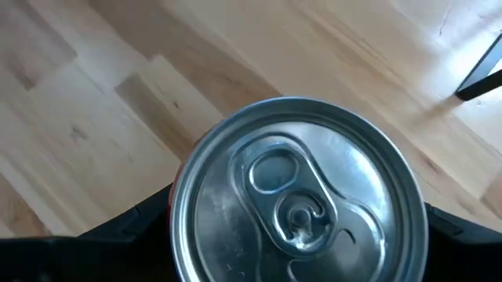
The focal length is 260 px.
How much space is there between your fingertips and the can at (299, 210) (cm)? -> About 5 cm.
